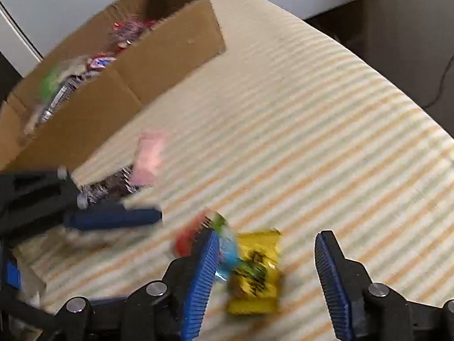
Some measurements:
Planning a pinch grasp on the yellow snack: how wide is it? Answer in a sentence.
The width of the yellow snack is 0.024 meters.

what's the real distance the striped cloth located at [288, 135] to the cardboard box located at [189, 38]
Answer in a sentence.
The Euclidean distance from the striped cloth located at [288, 135] to the cardboard box located at [189, 38] measures 0.124 meters.

